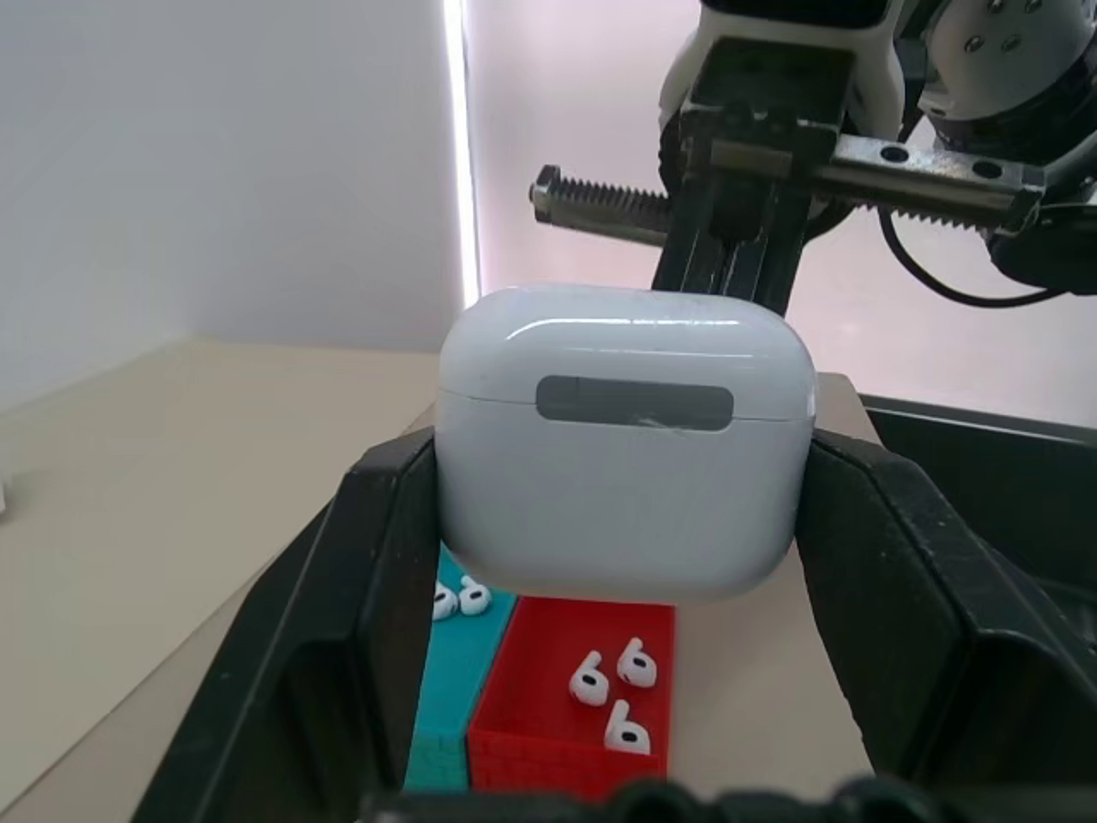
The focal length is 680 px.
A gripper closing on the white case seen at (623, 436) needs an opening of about 5 centimetres.
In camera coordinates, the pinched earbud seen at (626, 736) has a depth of 27 centimetres.
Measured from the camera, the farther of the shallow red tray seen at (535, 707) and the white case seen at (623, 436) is the shallow red tray.
